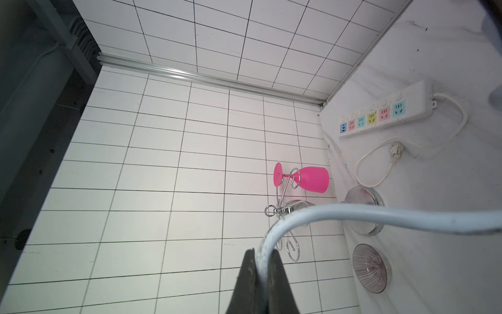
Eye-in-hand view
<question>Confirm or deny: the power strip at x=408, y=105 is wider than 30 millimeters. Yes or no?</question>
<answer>yes</answer>
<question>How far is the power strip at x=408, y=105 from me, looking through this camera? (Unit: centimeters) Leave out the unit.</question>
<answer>44.0</answer>
